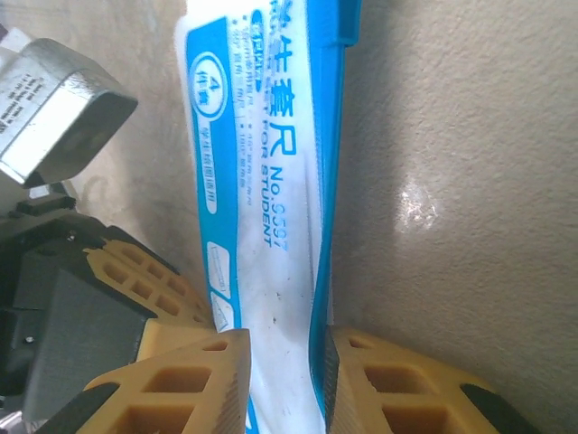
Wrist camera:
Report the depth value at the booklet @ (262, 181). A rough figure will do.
10 cm.

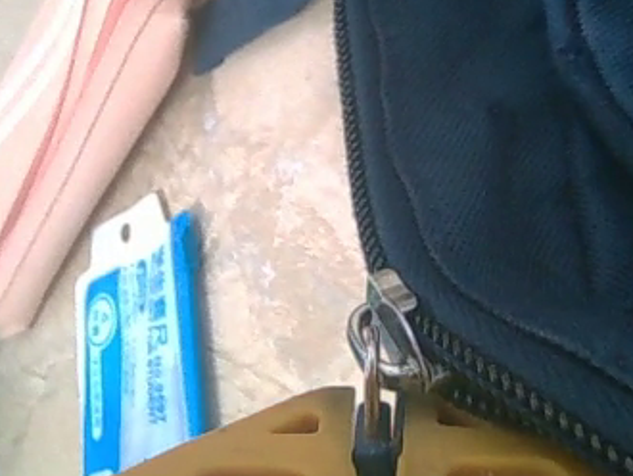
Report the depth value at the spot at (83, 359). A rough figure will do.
31 cm.

